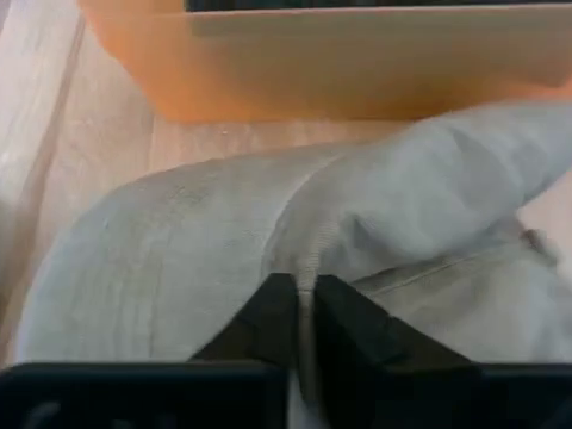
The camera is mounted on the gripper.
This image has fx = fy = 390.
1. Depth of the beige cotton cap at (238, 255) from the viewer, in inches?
4.6 inches
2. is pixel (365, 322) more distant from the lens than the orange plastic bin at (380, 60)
nope
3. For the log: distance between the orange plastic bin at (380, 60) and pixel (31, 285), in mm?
167 millimeters
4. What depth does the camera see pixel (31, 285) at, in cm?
15.4 centimeters
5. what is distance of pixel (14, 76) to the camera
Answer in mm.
193 millimeters
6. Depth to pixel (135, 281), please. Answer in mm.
117 millimeters
